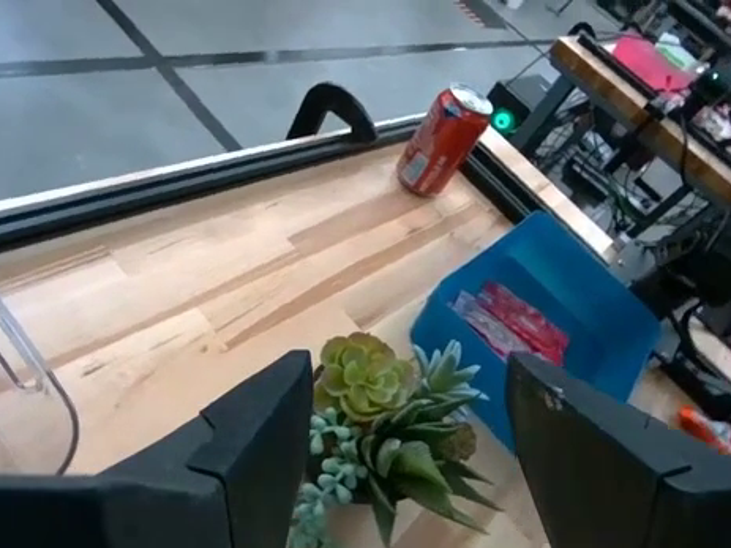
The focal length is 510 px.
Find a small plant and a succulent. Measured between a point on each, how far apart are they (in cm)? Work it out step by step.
Small plant: at (390, 431), depth ≈ 29.6 cm
Succulent: at (367, 381), depth ≈ 31.9 cm
Difference across the image ≈ 2.9 cm
Depth difference = 31.9 − 29.6 = 2.3 cm
Distance = √(difference across the image² + depth difference²) = √(2.9² + 2.3²) = 3.7 cm
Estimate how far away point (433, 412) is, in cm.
30.7
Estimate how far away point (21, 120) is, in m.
1.54
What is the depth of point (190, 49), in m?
2.17
